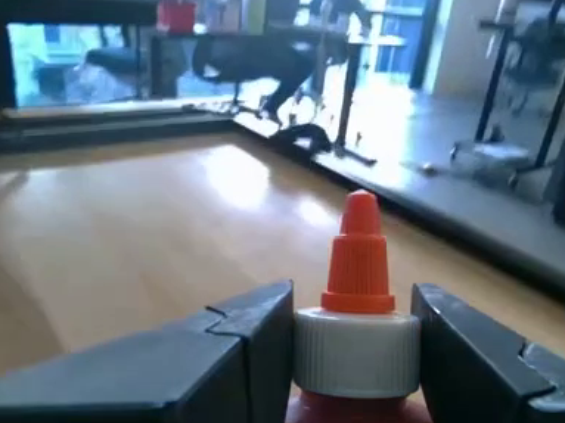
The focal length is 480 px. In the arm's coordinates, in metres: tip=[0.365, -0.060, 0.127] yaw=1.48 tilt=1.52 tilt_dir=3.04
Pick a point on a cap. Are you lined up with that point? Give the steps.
Cap: pixel (359, 260)
Spot straight below the gripper: (359, 301)
Offset right in the picture ≈ -0.003 m
Offset up in the picture ≈ -0.005 m (measured in the arm's xy plane; from this camera angle, the point appears above the landing spot)
Picture right, in the arm's axes = (cos(yaw), sin(yaw)) = (cos(1.48), sin(1.48)) = (0.091, 0.996)
Picture up, in the arm's axes = (-sin(yaw), cos(yaw)) = (-0.996, 0.091)
Move = offset right × picture right + offset up × picture up = -0.003 × (0.091, 0.996) + (-0.005) × (-0.996, 0.091) = (0.005, -0.003) m
New position = tip + move = (0.365, -0.060) + (0.005, -0.003) = (0.370, -0.063) m
Length of the move = √(0.005² + (-0.003)²) = 0.006 m
Lined up (within 0.02 m)? 0.006 < 0.02, so yes
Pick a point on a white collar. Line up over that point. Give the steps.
White collar: pixel (351, 351)
Spot straight below the gripper: (359, 301)
Offset right in the picture ≈ -0.004 m
Offset up in the picture ≈ -0.021 m
Picture right, in the arm's axes = (cos(yaw), sin(yaw)) = (cos(1.48), sin(1.48)) = (0.091, 0.996)
Picture up, in the arm's axes = (-sin(yaw), cos(yaw)) = (-0.996, 0.091)
Move = offset right × picture right + offset up × picture up = -0.004 × (0.091, 0.996) + (-0.021) × (-0.996, 0.091) = (0.021, -0.006) m
New position = tip + move = (0.365, -0.060) + (0.021, -0.006) = (0.386, -0.066) m
Length of the move = √(0.021² + (-0.006)²) = 0.022 m
Already lined up (within 0.02 m)? 0.022 ≥ 0.02, so no
